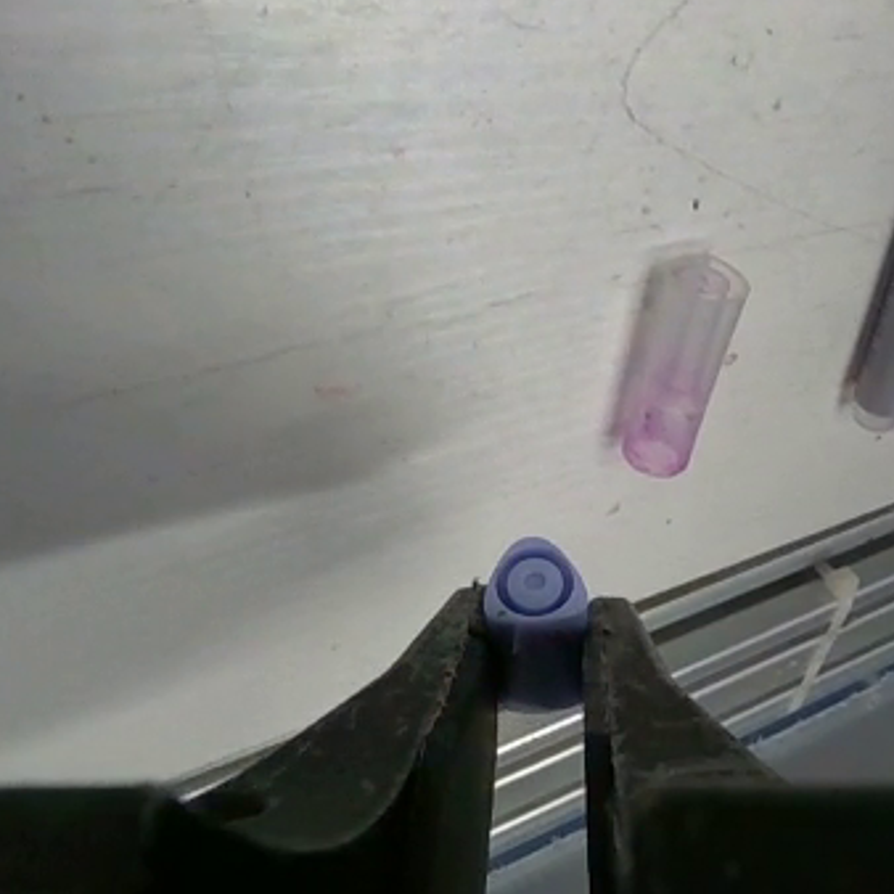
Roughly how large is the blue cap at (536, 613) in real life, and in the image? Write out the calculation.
True size ~ 2.2 cm
Opposite edges: (536, 538), (536, 707)
Size in pixels = 707 - 538 = 169 px
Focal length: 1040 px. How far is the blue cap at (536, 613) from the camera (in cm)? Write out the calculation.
Distance = focal length * true size / size in pixels = 1040 * 2.2 / 169 = 13.5 cm
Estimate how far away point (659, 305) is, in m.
0.162
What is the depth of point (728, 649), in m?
0.293
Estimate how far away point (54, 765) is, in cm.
17.2
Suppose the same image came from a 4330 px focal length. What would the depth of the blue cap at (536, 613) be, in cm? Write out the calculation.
Distance = focal length * true size / size in pixels = 4330 * 2.2 / 169 = 56.4 cm
